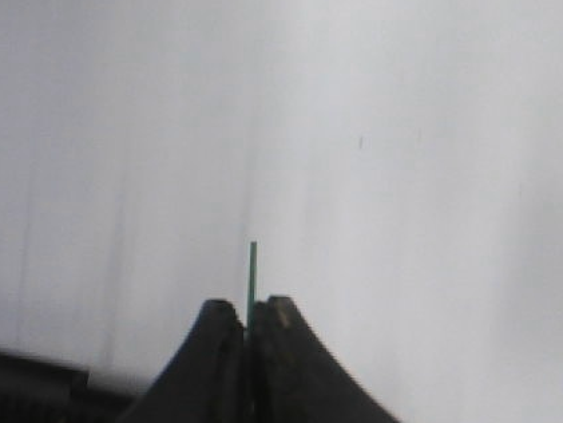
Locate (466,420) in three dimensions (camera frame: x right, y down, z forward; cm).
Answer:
(7.3, 8.3, 26.8)

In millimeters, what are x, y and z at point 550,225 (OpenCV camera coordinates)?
(102, 5, 257)

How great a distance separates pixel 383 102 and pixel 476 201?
0.057 meters

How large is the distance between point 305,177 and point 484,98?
0.082 meters

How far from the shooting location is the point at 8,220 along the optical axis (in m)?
0.367

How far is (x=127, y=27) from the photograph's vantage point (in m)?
0.338

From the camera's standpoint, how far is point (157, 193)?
329 millimetres

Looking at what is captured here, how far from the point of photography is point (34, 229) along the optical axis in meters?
0.359

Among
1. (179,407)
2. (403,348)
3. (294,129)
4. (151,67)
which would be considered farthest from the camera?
(151,67)

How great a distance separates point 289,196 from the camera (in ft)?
0.986

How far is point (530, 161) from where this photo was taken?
0.261m

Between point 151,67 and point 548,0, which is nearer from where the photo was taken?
point 548,0

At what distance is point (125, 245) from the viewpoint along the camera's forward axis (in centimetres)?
33.5

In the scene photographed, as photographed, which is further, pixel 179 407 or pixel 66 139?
pixel 66 139

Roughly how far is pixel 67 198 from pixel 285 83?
0.138 m

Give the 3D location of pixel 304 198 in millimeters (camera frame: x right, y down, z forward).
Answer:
(10, -6, 297)

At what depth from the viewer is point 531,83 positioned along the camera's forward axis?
26.1 cm

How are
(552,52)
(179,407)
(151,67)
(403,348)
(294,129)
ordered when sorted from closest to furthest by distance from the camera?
1. (179,407)
2. (552,52)
3. (403,348)
4. (294,129)
5. (151,67)

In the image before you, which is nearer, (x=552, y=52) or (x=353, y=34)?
(x=552, y=52)

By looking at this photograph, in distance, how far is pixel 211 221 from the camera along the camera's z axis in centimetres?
31.6

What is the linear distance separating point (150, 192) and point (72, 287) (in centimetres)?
7.0

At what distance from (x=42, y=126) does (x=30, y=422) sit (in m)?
0.156

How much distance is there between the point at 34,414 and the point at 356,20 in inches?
9.28
